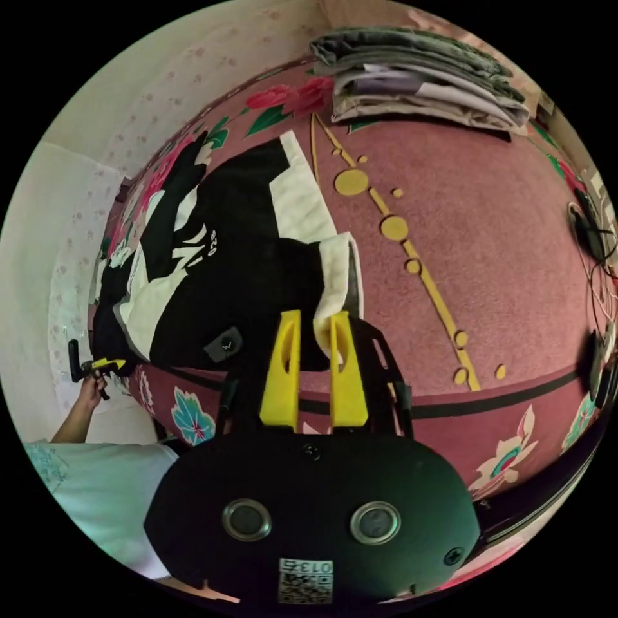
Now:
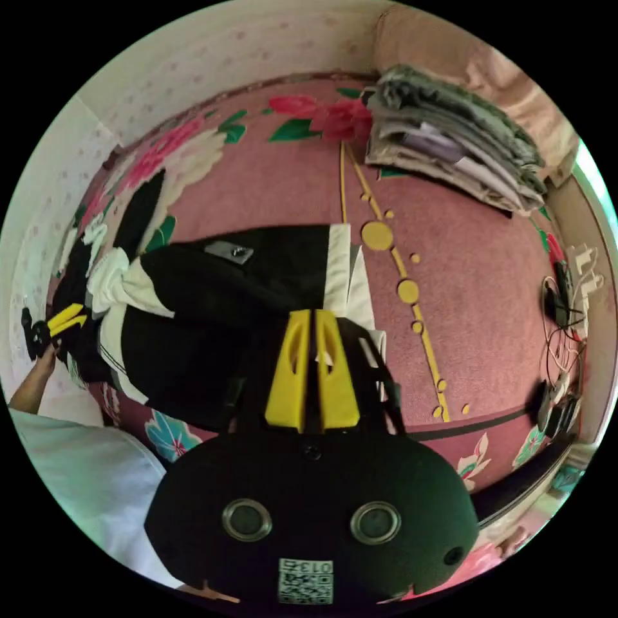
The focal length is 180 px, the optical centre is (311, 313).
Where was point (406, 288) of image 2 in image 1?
[391, 225]
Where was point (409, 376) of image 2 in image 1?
[413, 329]
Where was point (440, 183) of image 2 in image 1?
[417, 119]
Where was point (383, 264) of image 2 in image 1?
[361, 207]
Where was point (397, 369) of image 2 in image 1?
[394, 320]
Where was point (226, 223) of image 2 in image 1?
hidden
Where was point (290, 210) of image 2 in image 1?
hidden
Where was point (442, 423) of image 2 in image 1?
[470, 393]
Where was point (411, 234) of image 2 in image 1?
[390, 171]
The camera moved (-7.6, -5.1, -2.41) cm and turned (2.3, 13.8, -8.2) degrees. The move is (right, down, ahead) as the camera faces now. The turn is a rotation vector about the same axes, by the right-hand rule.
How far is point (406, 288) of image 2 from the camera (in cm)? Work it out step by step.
In image 1: (391, 225)
Lens distortion: too large to triangulate
Estimated depth ≈ 24.0 cm
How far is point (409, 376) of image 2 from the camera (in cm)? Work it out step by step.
In image 1: (413, 329)
Lens distortion: too large to triangulate
Estimated depth ≈ 21.9 cm
